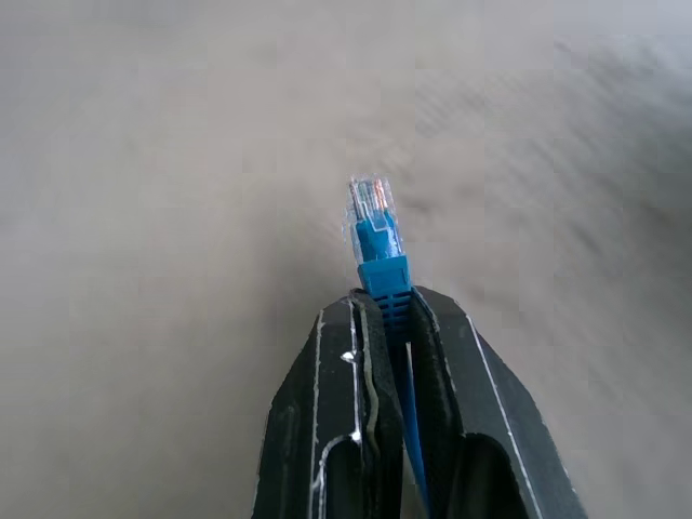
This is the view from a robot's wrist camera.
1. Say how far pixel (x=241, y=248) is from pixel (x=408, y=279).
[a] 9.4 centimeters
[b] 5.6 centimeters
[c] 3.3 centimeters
[b] 5.6 centimeters
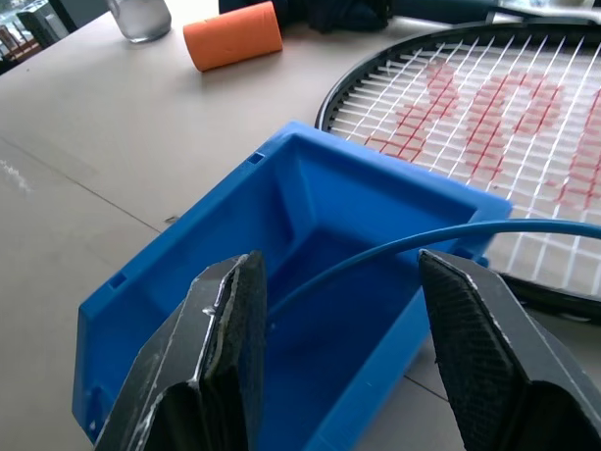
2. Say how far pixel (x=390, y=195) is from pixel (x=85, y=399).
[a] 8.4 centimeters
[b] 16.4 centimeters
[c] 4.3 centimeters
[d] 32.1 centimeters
[b] 16.4 centimeters
